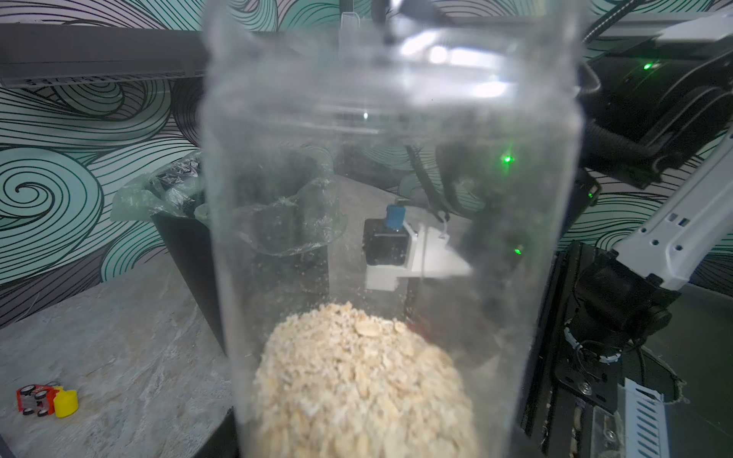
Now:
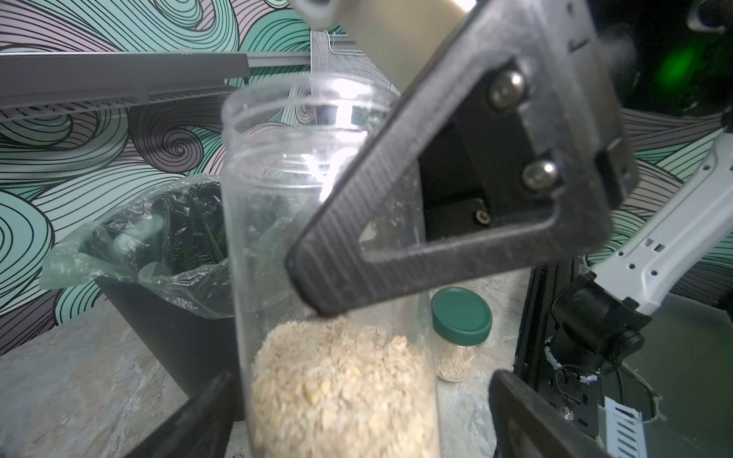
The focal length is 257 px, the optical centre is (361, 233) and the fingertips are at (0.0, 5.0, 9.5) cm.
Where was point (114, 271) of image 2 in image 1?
[172, 209]
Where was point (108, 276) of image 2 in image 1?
[167, 212]
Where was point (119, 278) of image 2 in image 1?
[176, 215]
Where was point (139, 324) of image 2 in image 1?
[189, 264]
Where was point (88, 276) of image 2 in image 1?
[153, 210]
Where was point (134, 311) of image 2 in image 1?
[186, 249]
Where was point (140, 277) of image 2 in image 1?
[196, 213]
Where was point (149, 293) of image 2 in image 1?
[202, 230]
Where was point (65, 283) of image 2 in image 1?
[133, 214]
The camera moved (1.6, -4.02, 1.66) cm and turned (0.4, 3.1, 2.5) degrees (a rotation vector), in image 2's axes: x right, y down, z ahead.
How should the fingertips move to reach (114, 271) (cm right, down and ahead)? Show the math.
Match in image 1: (172, 209)
Lens distortion: small, but non-square pixels can throw off triangulation
Estimated depth ≈ 21.2 cm
Right of the camera ≈ -20.4 cm
Down from the camera ≈ 2.9 cm
From the fingertips = (right, down, depth) - fingertips = (-20.4, 2.9, 21.2) - (0.0, 5.0, 9.5) = (-20.4, -2.1, 11.7) cm
Is that point where the fingertips would close? no
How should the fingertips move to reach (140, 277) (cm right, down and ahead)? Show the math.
Match in image 1: (196, 213)
Lens distortion: small, but non-square pixels can throw off triangulation
Estimated depth ≈ 20.2 cm
Right of the camera ≈ -17.4 cm
Down from the camera ≈ 3.2 cm
From the fingertips = (right, down, depth) - fingertips = (-17.4, 3.2, 20.2) - (0.0, 5.0, 9.5) = (-17.4, -1.8, 10.7) cm
Is that point where the fingertips would close? no
